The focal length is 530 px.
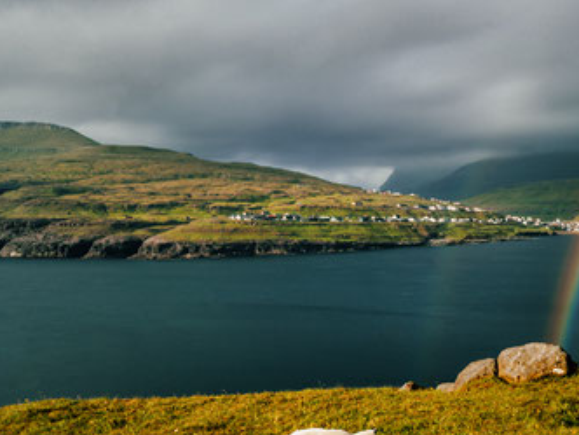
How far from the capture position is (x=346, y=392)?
26.9m

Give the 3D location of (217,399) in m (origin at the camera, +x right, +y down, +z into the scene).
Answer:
(-3.46, 9.79, 28.57)

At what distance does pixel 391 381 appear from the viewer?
6736 centimetres

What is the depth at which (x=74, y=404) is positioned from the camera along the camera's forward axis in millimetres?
28037

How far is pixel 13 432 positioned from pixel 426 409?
1698 cm

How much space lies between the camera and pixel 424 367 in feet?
234

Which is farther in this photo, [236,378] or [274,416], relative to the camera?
[236,378]

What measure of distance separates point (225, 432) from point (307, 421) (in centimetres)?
310

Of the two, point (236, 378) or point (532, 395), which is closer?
point (532, 395)

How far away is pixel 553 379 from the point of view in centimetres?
2191

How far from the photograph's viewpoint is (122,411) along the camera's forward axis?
2634cm

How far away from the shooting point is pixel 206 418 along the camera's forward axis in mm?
23061

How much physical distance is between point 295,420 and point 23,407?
14264 millimetres

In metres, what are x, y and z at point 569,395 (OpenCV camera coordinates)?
(11.16, 7.17, 18.71)

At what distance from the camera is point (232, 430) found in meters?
20.6

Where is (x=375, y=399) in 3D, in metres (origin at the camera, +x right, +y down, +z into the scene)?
(4.25, 8.74, 24.11)

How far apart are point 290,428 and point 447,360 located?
59890mm

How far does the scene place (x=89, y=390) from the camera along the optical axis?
246 feet

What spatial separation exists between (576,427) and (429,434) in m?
4.71

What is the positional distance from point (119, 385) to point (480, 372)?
6190 cm
